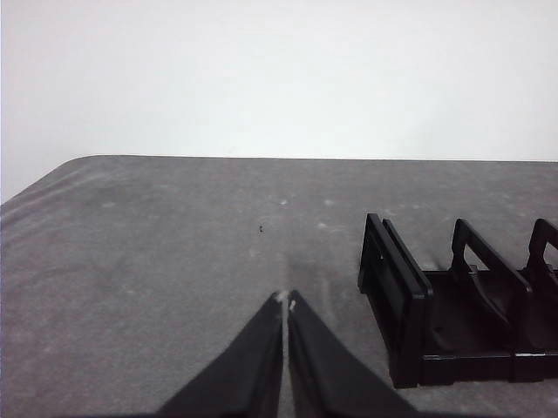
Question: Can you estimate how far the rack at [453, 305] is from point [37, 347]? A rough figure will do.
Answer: Around 13 inches

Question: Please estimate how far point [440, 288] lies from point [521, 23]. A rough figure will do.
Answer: Around 21 inches

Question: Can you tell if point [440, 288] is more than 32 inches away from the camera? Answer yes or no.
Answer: No

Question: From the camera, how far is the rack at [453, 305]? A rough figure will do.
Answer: Around 14 inches

